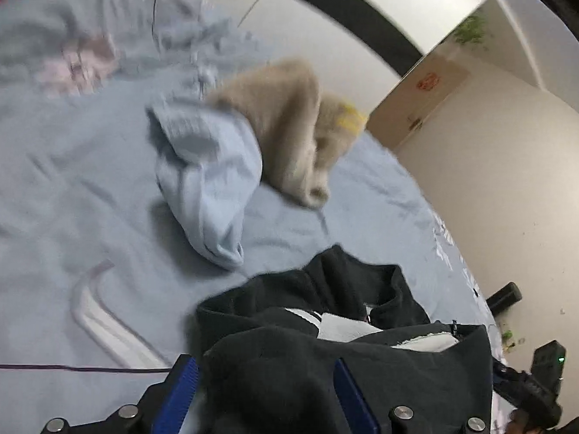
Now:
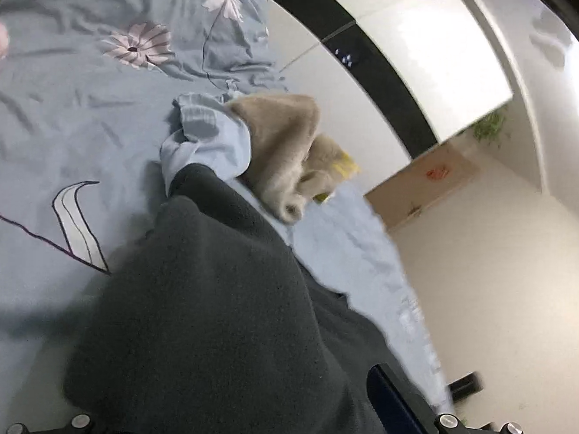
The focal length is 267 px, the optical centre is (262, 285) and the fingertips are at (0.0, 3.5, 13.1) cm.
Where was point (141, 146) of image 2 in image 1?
[136, 189]
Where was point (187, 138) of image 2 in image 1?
[183, 159]
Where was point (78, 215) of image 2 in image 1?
[108, 318]
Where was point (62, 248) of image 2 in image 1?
[115, 369]
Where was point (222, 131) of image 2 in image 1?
[221, 141]
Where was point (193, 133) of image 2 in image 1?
[186, 148]
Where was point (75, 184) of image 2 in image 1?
[85, 279]
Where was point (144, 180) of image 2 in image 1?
[156, 231]
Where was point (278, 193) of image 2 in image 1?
[300, 182]
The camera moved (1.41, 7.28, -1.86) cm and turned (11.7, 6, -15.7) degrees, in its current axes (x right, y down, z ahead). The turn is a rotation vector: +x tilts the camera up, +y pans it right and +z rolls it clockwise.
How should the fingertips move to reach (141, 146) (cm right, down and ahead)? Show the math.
Same point in image 1: (136, 189)
Lens distortion: too large to triangulate
Estimated depth ≈ 23.4 cm
Right of the camera ≈ -12.8 cm
Down from the camera ≈ -14.8 cm
Offset = (right, down, depth) - fingertips = (-12.8, -14.8, 23.4) - (0.0, 3.5, 13.1) = (-12.8, -18.3, 10.3) cm
Between the fingers? no
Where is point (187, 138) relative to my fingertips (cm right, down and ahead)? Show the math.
Same point in image 1: (183, 159)
Lens distortion: too large to triangulate
Estimated depth ≈ 27.0 cm
Right of the camera ≈ -8.8 cm
Down from the camera ≈ -17.3 cm
Offset = (right, down, depth) - fingertips = (-8.8, -17.3, 27.0) - (0.0, 3.5, 13.1) = (-8.8, -20.8, 13.9) cm
Between the fingers? no
